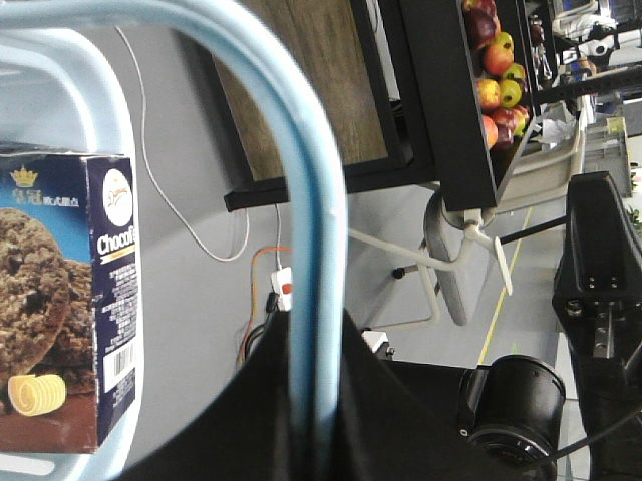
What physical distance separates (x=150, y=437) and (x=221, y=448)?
1.300 m

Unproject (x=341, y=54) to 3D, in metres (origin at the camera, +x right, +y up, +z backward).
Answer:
(0.073, 0.376, -1.137)

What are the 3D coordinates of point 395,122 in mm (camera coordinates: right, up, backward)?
(199, 224, -1151)

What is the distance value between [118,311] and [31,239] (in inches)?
1.85

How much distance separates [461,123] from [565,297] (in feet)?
2.457

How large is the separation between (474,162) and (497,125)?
8.58 inches

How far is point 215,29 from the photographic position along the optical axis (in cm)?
7.8

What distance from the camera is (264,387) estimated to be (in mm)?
82

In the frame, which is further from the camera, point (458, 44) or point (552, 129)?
point (552, 129)

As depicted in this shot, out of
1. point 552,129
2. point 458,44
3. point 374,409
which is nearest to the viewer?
point 374,409

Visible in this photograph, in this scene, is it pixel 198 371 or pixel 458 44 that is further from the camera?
pixel 198 371

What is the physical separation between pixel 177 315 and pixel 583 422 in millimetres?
1101

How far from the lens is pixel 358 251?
2199mm

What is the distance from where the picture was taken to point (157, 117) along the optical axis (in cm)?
129.4

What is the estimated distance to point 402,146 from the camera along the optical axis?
4.135 ft

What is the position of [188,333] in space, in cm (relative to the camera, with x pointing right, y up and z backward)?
(-32.4, -30.5, -132.8)

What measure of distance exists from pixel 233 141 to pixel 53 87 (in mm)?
1302

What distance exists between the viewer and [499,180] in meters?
1.113

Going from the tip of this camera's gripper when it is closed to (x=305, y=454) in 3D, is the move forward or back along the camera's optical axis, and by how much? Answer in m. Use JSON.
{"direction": "back", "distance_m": 0.039}

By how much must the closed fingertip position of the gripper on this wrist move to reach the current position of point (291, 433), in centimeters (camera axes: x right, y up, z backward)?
(-0.3, -0.5, 3.9)

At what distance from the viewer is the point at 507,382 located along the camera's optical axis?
432mm

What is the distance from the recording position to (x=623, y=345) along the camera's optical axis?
30.9cm

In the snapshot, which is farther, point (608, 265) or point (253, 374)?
point (608, 265)

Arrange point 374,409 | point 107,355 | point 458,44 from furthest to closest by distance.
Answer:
point 458,44
point 107,355
point 374,409

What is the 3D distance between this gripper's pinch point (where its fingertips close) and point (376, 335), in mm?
301

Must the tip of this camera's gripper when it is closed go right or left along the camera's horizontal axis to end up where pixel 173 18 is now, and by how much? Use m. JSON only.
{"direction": "left", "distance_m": 0.022}

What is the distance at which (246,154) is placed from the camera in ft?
4.640
